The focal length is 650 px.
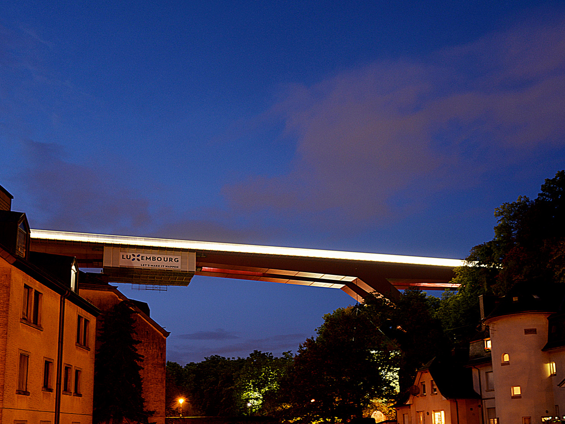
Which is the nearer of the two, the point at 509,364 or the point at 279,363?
the point at 509,364

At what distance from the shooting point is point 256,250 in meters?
65.3

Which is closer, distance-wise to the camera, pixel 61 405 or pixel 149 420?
pixel 61 405

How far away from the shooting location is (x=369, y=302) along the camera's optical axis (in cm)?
5994

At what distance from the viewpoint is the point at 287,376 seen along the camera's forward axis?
58.0 m

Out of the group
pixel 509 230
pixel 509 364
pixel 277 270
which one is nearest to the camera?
pixel 509 364

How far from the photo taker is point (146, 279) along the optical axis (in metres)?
63.6

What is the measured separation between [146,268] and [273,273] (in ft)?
46.5

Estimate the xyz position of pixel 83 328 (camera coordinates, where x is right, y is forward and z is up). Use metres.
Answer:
(-9.63, 31.60, -5.64)

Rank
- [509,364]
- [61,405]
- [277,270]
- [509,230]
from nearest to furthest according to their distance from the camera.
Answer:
[61,405] → [509,364] → [509,230] → [277,270]

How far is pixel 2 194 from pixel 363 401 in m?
31.5

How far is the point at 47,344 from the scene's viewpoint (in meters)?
25.7

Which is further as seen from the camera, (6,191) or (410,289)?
(410,289)

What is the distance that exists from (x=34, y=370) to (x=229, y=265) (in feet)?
137

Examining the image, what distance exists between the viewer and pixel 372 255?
67.9 metres

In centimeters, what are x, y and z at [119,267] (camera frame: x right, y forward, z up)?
(-1518, 6081, -522)

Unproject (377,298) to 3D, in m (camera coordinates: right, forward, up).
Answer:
(9.05, 61.74, -8.24)

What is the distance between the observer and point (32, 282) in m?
24.3

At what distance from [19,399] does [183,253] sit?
39636 mm

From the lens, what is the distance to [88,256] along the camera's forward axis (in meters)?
62.2

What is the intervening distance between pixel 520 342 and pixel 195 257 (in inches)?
1369

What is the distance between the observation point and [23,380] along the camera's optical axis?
76.2 feet

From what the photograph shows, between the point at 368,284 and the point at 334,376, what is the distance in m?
21.1
